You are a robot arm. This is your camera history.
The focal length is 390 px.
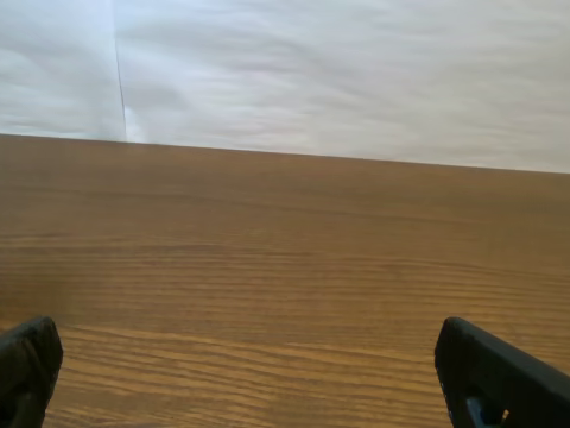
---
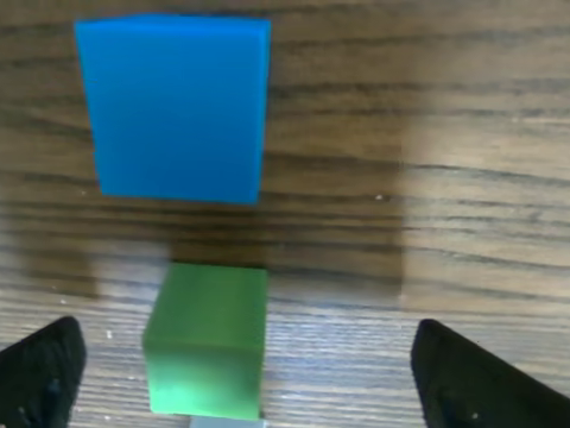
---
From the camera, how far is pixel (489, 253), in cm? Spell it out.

ten centimetres

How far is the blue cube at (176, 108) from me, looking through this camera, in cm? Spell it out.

six centimetres

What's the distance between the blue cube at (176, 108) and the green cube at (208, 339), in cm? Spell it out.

five centimetres

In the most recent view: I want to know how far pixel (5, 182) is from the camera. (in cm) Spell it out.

nine centimetres

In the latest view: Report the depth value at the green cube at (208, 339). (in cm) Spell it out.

eight centimetres

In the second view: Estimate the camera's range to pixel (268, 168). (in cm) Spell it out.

nine centimetres

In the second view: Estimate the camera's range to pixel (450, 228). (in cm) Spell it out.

ten centimetres

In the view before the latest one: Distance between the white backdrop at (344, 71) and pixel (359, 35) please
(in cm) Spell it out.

five centimetres

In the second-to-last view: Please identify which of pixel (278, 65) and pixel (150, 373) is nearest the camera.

pixel (150, 373)

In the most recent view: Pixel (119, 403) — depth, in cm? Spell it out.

thirteen centimetres

